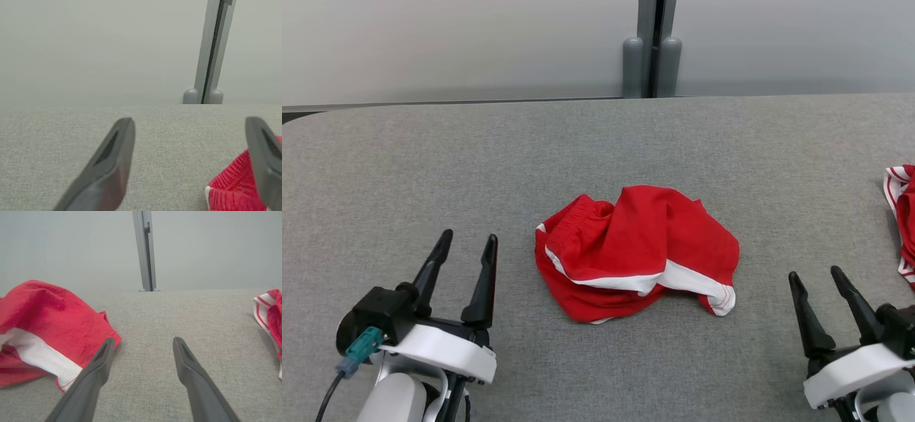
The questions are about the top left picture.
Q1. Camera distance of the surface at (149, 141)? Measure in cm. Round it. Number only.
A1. 32

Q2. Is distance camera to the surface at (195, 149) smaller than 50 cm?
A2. Yep.

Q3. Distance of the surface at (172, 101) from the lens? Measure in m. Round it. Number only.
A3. 0.75

